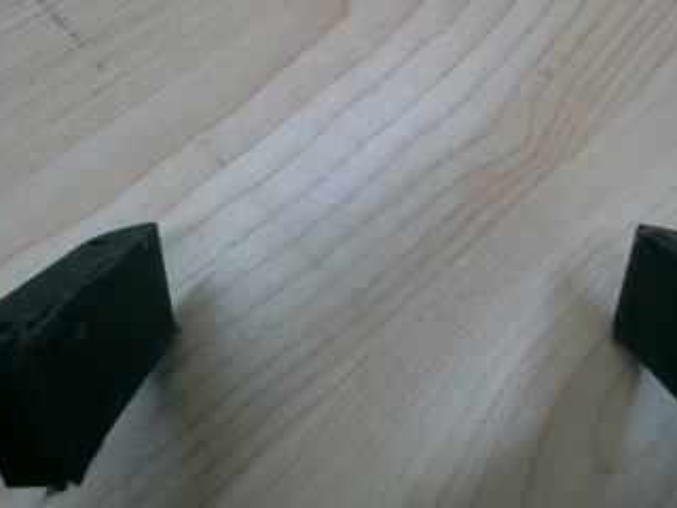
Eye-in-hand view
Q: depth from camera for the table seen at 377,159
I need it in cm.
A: 11.1
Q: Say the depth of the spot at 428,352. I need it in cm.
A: 9.5
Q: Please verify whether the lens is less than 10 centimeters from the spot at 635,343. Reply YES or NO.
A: YES.
